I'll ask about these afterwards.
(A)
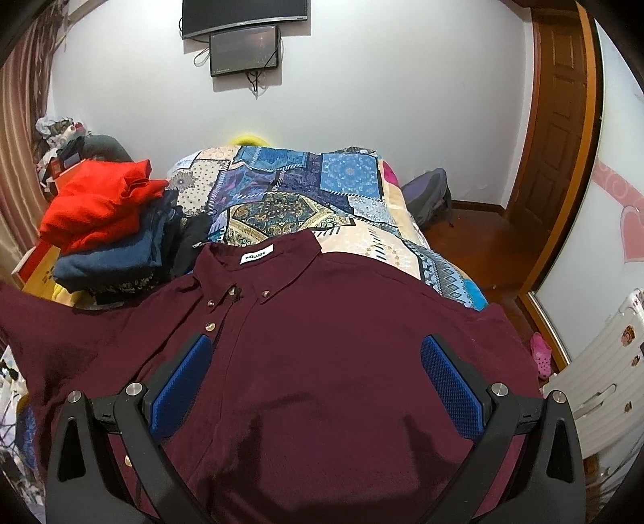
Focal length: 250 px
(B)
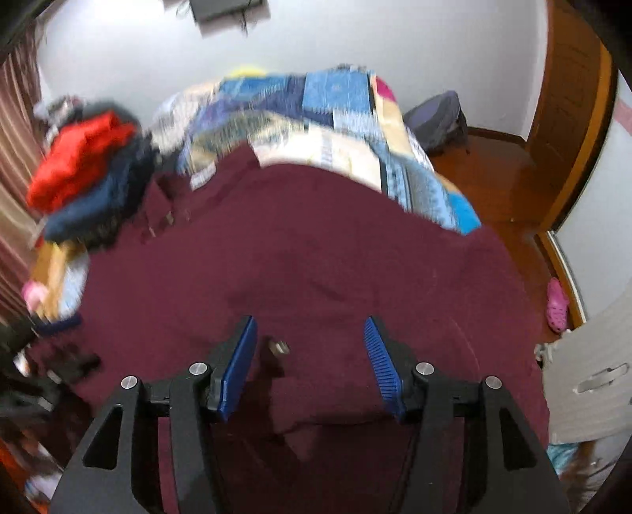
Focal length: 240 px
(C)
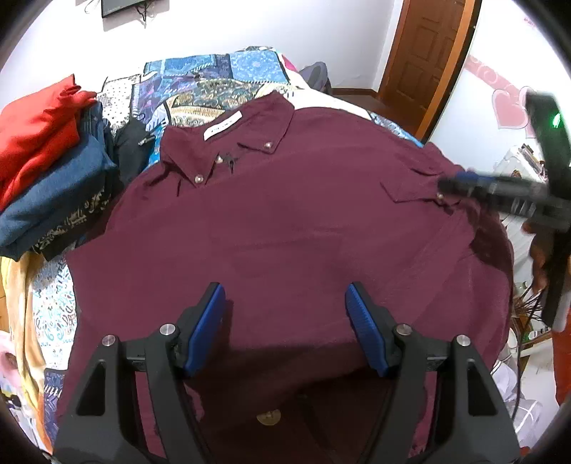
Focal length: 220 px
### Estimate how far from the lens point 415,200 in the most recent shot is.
17.2 cm or so.

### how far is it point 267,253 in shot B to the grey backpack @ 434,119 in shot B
Close to 135.8 cm.

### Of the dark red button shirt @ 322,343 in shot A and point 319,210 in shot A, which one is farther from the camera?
Point 319,210 in shot A, I'd say.

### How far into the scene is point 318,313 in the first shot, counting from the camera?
About 24.8 cm.

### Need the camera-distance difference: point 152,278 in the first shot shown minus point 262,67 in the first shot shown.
Roughly -63.8 cm.

